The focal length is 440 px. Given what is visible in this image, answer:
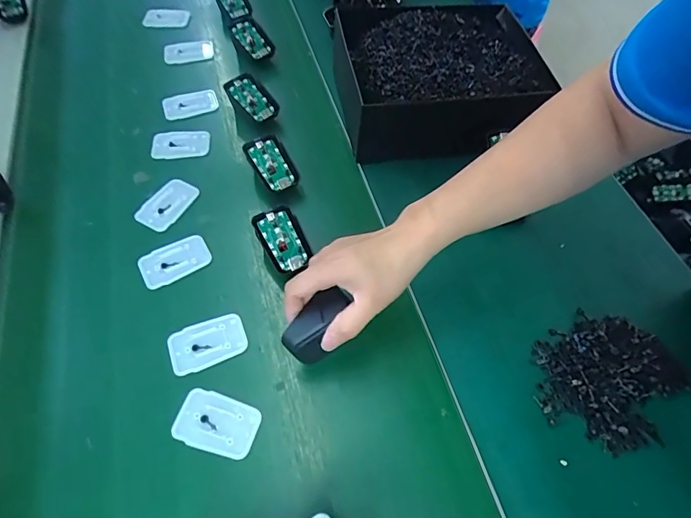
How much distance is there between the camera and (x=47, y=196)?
0.543m

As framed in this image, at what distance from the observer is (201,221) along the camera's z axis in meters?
0.486

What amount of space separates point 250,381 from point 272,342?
4.2 cm

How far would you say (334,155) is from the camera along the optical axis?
0.643 meters

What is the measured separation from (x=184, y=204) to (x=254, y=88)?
7.18 inches

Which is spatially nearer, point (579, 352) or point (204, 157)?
point (579, 352)

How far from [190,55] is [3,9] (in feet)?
0.931

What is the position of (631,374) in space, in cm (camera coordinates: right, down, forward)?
(25.7, 10.4, 39.4)

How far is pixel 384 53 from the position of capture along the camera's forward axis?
507mm

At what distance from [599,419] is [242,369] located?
0.315 metres

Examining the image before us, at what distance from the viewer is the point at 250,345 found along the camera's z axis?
1.365ft

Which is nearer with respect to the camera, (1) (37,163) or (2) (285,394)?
(2) (285,394)

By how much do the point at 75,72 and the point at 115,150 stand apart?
130 mm

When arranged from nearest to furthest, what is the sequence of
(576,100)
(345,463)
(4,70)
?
(576,100) < (345,463) < (4,70)

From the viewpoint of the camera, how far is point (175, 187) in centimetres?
50.8

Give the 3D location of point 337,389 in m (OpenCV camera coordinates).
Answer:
(-0.008, 0.119, 0.400)

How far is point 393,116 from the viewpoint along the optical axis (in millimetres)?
475

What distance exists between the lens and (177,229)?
0.481 meters

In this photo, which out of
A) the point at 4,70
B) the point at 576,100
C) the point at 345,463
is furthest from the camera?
the point at 4,70

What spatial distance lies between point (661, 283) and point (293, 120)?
481mm

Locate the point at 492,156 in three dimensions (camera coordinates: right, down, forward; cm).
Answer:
(11.9, -8.3, 35.5)

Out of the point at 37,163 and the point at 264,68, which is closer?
the point at 37,163

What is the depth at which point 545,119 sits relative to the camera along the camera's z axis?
1.150 feet
